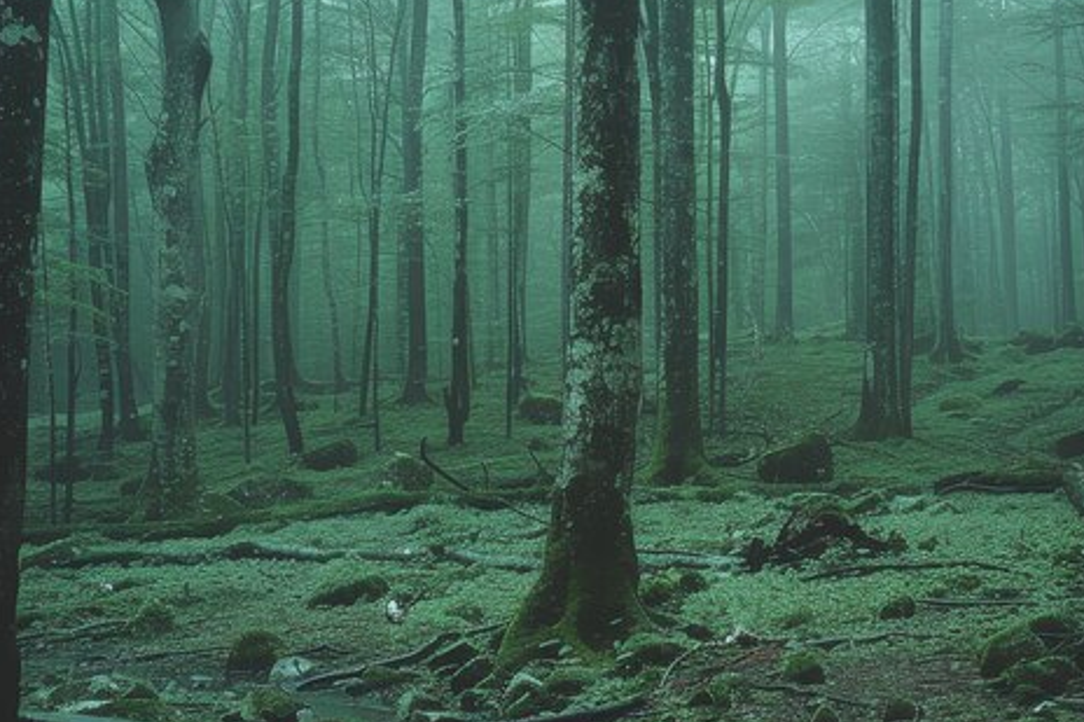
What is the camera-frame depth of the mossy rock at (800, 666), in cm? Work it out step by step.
Edges: (781, 670), (825, 670)
Actual size parallel to the image plane: about 24.3 cm
Apparent size = 825 - 781 = 44 px
Focal length: about 1170 px
Depth = focal length * actual size / apparent size = 1170 * 24.3 / 44 = 646.2 cm
